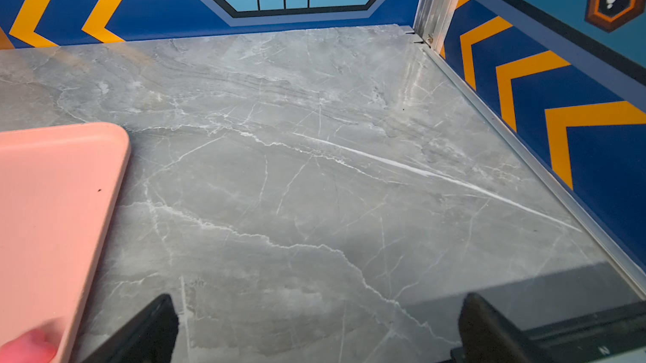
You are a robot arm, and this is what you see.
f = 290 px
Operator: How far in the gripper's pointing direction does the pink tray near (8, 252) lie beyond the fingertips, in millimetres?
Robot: 68 mm
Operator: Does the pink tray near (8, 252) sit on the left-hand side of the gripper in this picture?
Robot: yes
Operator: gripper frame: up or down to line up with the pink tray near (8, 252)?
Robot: down
